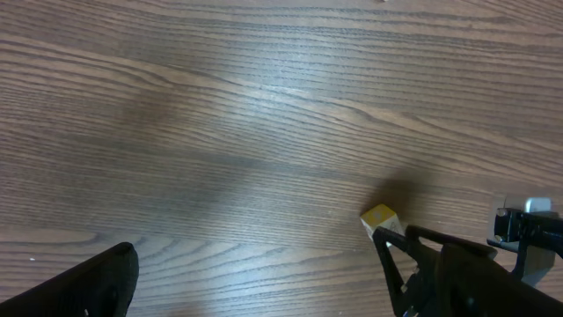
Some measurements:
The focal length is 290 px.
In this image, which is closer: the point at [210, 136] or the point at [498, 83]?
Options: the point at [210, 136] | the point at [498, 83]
the point at [210, 136]
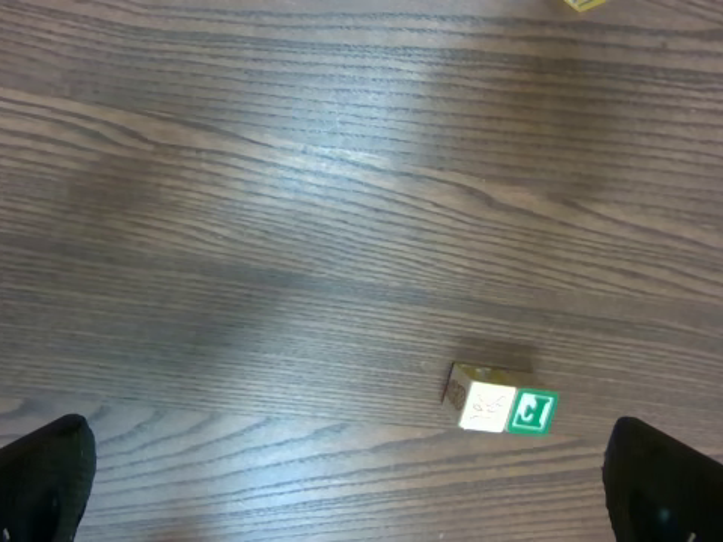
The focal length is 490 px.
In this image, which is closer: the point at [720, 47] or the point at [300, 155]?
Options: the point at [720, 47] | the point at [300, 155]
the point at [300, 155]
